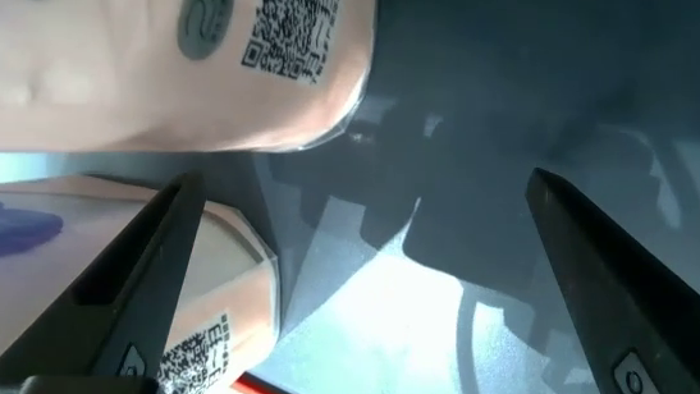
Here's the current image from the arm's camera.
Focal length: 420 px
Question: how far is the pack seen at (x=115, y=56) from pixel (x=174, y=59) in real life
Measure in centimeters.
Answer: 1.2

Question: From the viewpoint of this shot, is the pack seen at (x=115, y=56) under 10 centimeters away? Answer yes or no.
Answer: yes

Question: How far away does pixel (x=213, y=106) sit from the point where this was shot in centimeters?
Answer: 9.3

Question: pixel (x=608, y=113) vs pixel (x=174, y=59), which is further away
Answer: pixel (x=608, y=113)

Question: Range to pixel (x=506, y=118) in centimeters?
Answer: 13.4

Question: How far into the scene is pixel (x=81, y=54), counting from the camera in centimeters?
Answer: 6.1

